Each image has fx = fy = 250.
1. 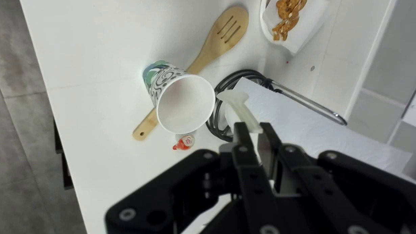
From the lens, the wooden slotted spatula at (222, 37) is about 0.44 m away.
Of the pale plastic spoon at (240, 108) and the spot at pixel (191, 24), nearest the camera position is the pale plastic spoon at (240, 108).
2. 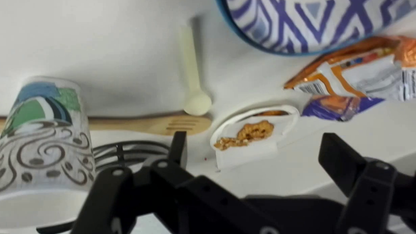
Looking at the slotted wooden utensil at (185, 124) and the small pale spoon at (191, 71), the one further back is the slotted wooden utensil.
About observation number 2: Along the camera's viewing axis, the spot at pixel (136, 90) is 0.27 m out.
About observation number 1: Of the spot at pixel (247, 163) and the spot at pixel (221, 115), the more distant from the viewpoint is the spot at pixel (221, 115).
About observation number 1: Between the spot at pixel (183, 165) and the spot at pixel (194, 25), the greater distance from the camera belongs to the spot at pixel (194, 25).
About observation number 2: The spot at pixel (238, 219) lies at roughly 0.07 m from the camera.
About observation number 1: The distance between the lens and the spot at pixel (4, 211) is 1.27 m.
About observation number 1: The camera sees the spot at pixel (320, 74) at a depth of 0.64 m.
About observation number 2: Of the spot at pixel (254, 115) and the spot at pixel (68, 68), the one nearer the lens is the spot at pixel (68, 68).
